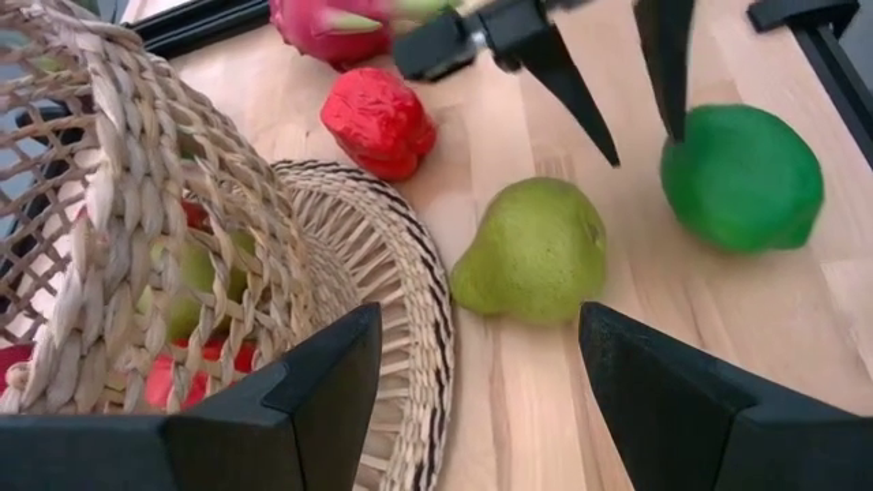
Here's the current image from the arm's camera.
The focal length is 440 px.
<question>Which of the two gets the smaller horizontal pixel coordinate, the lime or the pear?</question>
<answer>the pear</answer>
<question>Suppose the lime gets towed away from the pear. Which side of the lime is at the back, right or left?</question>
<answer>left</answer>
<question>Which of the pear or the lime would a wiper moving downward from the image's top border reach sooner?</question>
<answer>the lime</answer>
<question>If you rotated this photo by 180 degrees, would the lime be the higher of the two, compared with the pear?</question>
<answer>no</answer>
